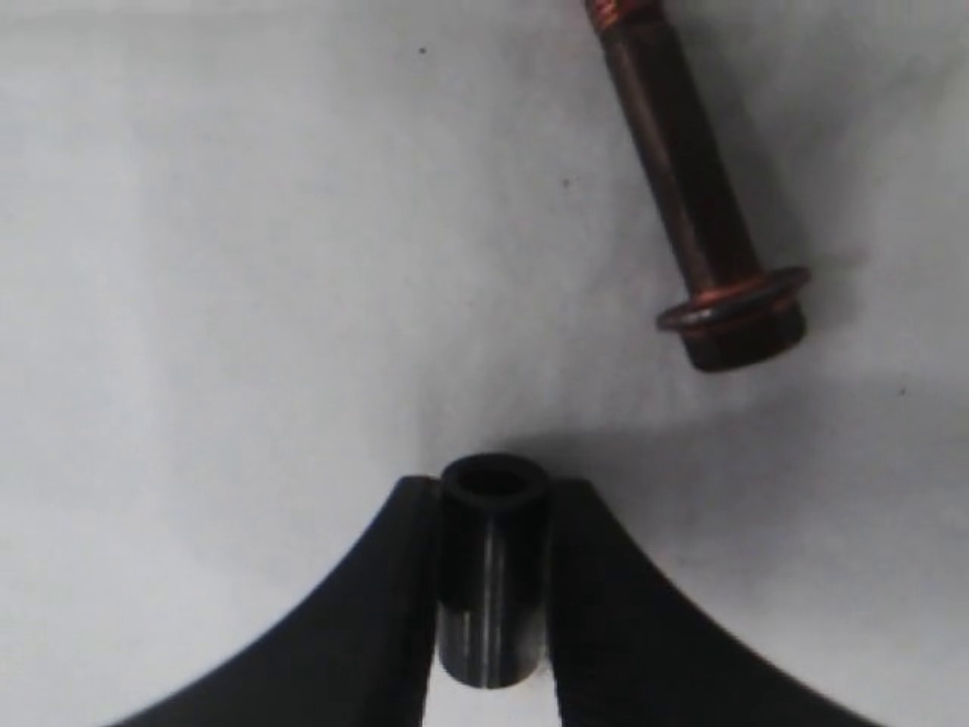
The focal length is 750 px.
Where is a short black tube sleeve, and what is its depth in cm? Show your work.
Position in the image: (495, 582)
Edges: (490, 688), (496, 454)
Apparent size = sqrt((496 - 490)^2 + (688 - 454)^2) = 234 px
True size ≈ 3.5 cm
Depth = focal length * true size / apparent size = 750 * 3.5 / 234 = 11.2 cm
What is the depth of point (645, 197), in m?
0.111
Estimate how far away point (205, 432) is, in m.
0.151
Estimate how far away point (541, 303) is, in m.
0.121
